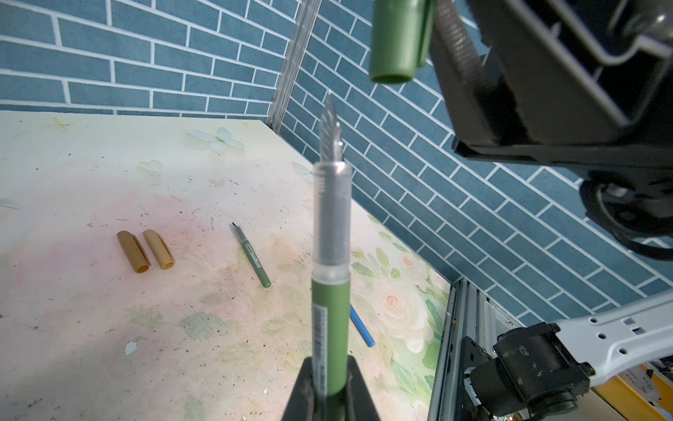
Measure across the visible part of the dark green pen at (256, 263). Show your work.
Real span ~ 12.2 cm
Edge pixels: (233, 222), (269, 287)
Apparent span = sqrt((269 - 233)**2 + (287 - 222)**2) = 74 px
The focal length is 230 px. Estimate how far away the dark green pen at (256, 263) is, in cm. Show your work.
Depth = focal length * real span / apparent span = 230 * 12.2 / 74 = 37.9 cm
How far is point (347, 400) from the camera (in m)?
0.071
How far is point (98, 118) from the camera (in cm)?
41.9
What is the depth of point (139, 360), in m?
0.226
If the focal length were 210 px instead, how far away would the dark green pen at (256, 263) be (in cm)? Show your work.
Depth = focal length * real span / apparent span = 210 * 12.2 / 74 = 34.6 cm
